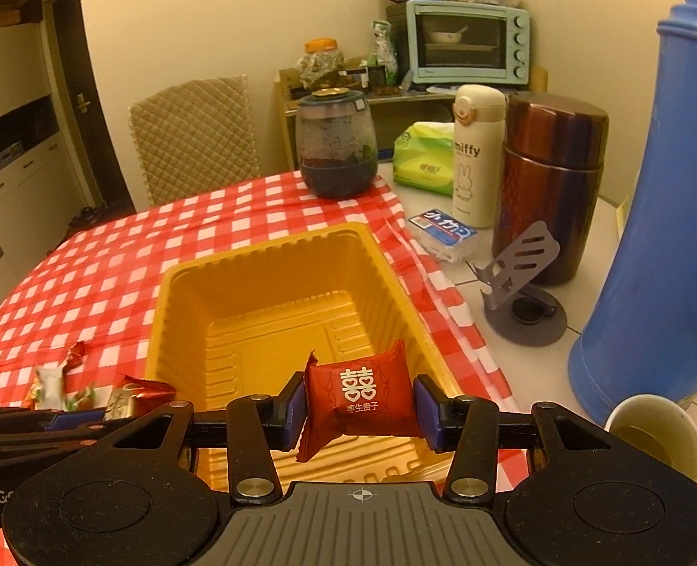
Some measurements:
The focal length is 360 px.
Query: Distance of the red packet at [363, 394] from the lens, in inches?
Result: 4.9 inches from the camera.
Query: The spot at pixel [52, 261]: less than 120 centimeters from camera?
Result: Yes
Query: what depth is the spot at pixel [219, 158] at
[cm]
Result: Approximately 114.4 centimeters.
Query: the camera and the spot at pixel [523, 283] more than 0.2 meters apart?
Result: Yes
